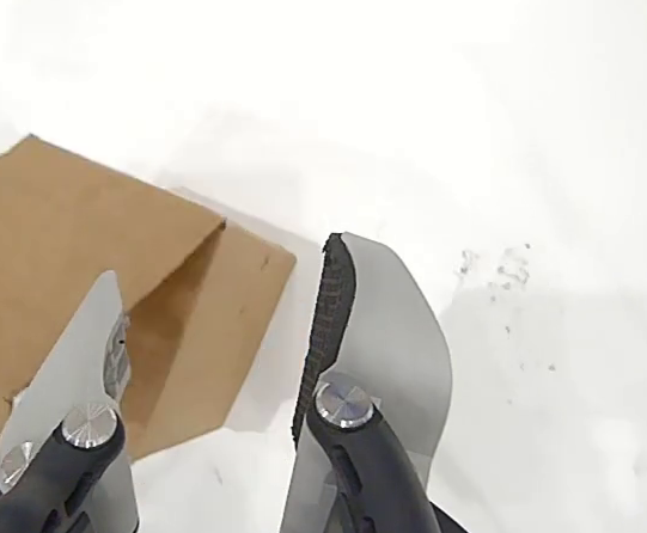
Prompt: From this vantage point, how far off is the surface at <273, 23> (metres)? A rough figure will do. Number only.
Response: 0.25

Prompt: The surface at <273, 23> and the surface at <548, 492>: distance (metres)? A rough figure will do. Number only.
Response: 0.21

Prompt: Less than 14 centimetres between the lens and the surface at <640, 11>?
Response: nope

